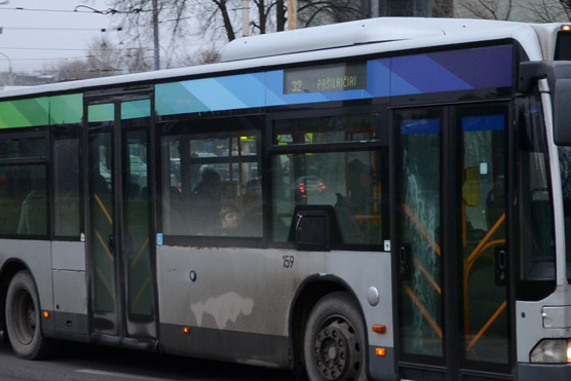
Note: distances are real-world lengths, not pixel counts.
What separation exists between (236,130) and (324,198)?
1493 mm

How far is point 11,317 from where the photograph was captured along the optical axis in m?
16.5

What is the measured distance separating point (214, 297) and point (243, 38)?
2461 mm

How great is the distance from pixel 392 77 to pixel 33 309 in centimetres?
696

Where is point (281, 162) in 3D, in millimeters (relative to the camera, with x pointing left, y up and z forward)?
(30, 235, 11749)

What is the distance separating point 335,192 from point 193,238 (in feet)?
7.49

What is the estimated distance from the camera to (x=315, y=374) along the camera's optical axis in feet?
37.9

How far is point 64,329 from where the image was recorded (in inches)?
605

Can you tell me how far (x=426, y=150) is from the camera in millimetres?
10210

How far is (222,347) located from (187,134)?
203 cm

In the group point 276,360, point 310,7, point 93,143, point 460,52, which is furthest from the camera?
point 310,7

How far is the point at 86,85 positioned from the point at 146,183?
65.6 inches

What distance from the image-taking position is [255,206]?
12096 millimetres

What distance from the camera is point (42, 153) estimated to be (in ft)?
51.3

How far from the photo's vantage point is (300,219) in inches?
453

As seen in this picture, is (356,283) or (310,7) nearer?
(356,283)

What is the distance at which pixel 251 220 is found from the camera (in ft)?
39.8

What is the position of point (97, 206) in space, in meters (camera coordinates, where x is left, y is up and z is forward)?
(1.95, -0.16, 14.61)

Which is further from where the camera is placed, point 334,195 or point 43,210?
point 43,210

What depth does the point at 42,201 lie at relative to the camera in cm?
1570

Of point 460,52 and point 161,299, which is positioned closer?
point 460,52

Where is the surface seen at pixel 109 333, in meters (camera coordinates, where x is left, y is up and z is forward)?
(1.79, -1.45, 14.44)

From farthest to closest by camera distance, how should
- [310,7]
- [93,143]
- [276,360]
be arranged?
1. [310,7]
2. [93,143]
3. [276,360]
